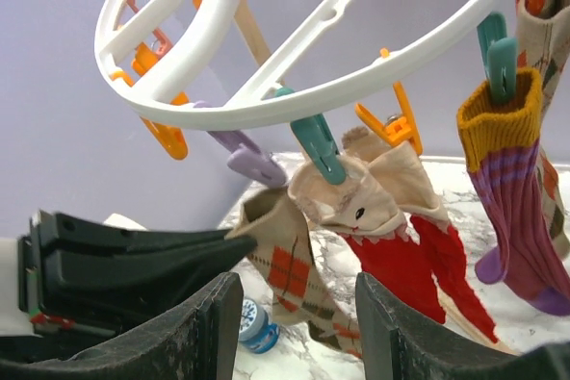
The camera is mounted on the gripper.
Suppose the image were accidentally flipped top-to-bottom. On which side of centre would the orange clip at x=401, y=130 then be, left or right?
Right.

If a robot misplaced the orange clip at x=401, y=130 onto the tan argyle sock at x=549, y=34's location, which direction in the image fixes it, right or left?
Left.

